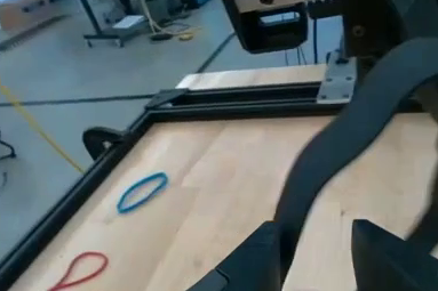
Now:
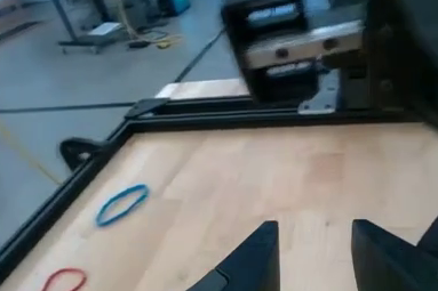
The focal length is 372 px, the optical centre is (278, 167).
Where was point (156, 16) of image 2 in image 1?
[178, 8]
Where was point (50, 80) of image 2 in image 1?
[76, 73]
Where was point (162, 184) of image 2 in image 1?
[181, 172]
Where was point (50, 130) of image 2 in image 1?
[76, 121]
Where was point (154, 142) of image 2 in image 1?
[174, 131]
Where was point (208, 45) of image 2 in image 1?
[229, 36]
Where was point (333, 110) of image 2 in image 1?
[349, 99]
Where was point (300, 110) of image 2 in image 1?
[318, 99]
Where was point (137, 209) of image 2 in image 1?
[156, 196]
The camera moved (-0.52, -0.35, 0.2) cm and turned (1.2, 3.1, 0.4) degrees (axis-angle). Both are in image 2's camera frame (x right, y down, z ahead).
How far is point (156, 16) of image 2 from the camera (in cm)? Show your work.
Match in image 1: (178, 8)
Lens distortion: small
Without the rotation = (178, 8) rotated by (-1.2, -3.1, -0.4) degrees = (156, 15)
Disparity in y = 15 - 16 = -1 px, too small to triangulate
Depth: about 468.0 cm
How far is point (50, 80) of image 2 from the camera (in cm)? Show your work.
Match in image 1: (76, 73)
Lens distortion: small
Without the rotation = (76, 73) rotated by (-1.2, -3.1, -0.4) degrees = (50, 80)
Disparity in x = 50 - 50 = 0 px, too small to triangulate
Depth: about 358.4 cm
